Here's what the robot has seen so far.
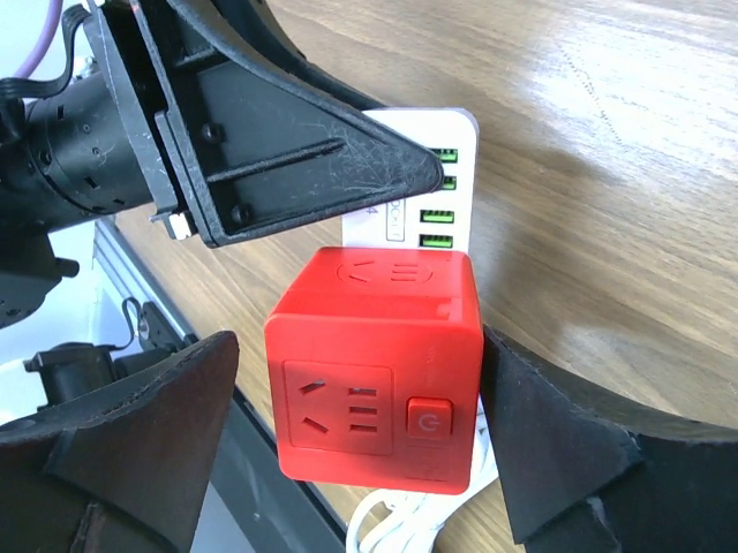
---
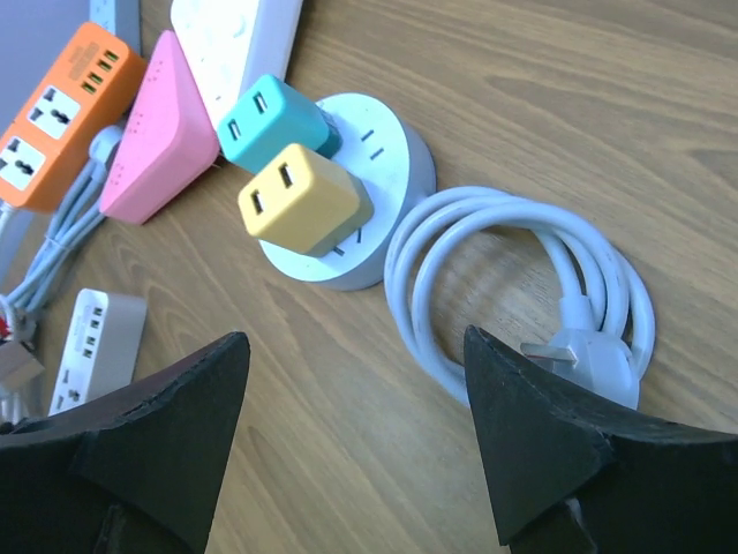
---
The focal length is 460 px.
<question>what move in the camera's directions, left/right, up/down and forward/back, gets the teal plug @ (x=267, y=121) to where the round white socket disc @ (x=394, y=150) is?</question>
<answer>2.2 in right; 0.3 in down; 0.6 in forward</answer>
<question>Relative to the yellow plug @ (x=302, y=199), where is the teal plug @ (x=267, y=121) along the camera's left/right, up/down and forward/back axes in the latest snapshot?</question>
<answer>0.7 in left; 1.4 in up; 0.6 in forward</answer>
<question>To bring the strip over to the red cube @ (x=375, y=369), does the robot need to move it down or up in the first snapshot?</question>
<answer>down</answer>
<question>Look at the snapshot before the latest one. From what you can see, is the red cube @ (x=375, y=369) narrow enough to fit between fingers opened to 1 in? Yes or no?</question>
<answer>no</answer>
